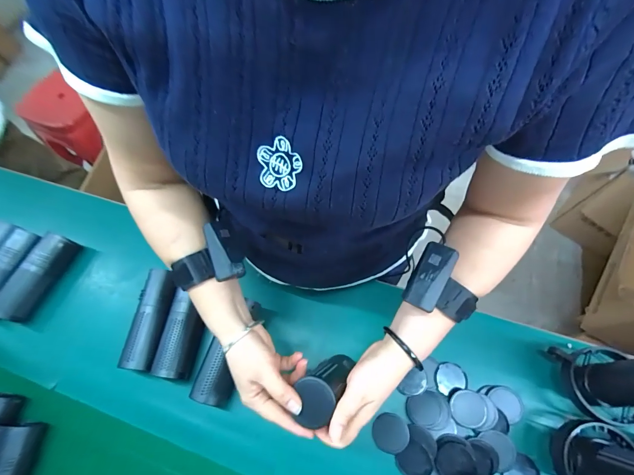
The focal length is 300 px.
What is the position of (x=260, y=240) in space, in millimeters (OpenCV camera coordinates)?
(-69, 4, 373)

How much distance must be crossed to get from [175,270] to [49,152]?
3.865ft

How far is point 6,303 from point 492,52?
759 millimetres

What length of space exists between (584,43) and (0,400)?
0.782 m

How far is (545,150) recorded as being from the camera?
0.213m

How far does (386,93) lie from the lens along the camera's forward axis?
0.181 meters

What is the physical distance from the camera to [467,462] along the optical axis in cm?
39.7

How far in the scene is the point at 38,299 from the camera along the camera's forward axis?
0.545 metres

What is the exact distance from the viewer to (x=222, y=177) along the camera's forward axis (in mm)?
235

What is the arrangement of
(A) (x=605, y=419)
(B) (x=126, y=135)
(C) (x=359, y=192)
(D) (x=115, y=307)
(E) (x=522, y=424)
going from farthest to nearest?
(D) (x=115, y=307) → (E) (x=522, y=424) → (A) (x=605, y=419) → (B) (x=126, y=135) → (C) (x=359, y=192)

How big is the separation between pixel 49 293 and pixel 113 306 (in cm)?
10.9

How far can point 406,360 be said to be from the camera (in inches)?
12.73

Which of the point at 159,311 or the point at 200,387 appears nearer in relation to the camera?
the point at 200,387

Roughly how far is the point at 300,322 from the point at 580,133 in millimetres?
453

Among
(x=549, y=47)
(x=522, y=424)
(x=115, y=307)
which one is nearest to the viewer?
(x=549, y=47)

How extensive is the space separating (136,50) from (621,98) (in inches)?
11.62

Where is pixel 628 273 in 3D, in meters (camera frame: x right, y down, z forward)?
(0.662, 0.078, 0.635)

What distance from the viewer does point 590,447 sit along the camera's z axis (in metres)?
0.373

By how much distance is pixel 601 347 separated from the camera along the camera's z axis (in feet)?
1.422

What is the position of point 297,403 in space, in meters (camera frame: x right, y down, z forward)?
(-0.020, 0.181, 0.323)

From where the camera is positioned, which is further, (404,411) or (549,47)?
(404,411)

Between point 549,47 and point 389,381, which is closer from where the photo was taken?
point 549,47

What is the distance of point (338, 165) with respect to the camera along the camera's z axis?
0.203 meters
